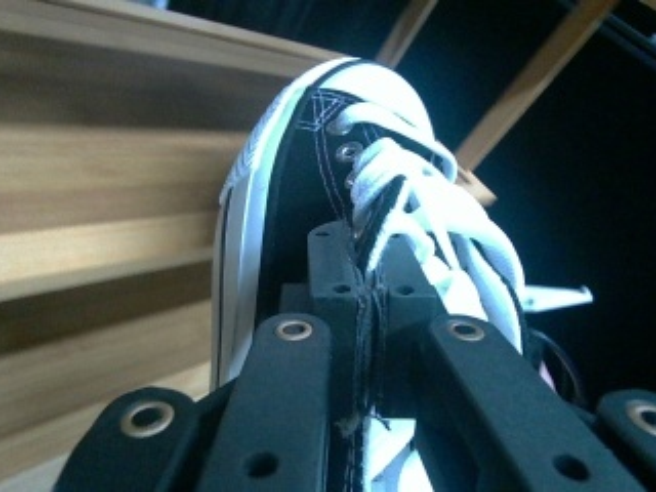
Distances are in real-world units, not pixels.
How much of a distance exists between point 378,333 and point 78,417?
0.920 ft

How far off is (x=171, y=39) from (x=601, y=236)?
2.539 ft

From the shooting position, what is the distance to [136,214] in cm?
18.2

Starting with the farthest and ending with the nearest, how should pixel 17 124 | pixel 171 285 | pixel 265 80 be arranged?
pixel 171 285 > pixel 265 80 > pixel 17 124

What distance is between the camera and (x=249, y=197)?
130 millimetres

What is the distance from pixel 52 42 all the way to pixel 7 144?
9.4cm

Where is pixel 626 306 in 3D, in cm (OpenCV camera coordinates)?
(51.4, 10.4, 78.1)

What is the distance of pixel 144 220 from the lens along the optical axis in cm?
18.2

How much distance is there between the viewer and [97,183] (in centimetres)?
18.3

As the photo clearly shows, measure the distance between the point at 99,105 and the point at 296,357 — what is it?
0.675ft

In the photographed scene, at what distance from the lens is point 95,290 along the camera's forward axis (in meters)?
0.35

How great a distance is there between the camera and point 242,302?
129 millimetres

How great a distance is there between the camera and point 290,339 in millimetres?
71

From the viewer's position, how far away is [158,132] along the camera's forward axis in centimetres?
22.7

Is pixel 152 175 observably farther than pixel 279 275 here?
Yes

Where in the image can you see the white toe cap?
[370,87]

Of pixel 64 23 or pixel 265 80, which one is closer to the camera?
pixel 64 23

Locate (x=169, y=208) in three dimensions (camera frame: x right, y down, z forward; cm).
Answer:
(-7.0, -1.7, 19.4)
